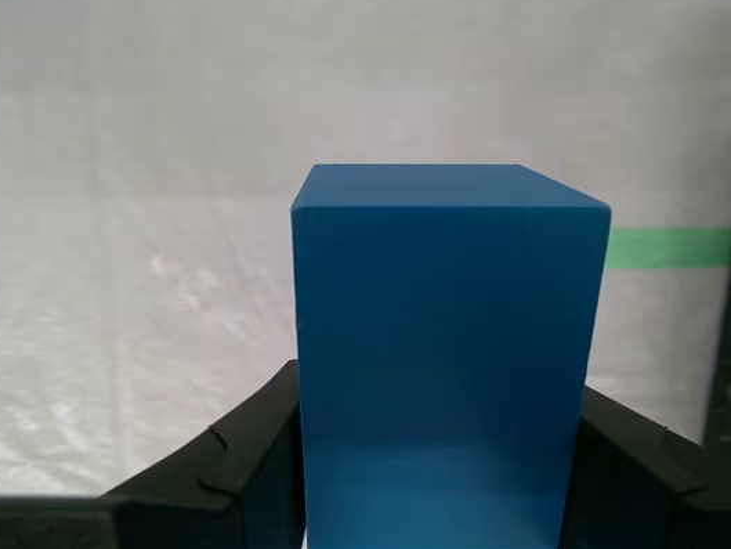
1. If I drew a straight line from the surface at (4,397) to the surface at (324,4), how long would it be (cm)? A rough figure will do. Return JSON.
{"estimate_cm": 22}
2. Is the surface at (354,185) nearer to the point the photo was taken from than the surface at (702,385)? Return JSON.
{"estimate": true}
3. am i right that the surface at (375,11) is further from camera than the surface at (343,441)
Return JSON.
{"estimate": true}
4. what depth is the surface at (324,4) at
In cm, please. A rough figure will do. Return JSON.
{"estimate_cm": 22}
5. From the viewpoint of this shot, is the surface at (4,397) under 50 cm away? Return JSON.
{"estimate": true}
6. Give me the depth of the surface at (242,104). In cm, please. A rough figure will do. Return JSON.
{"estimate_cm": 23}
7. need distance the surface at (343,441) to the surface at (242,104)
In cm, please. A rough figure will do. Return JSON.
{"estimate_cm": 18}
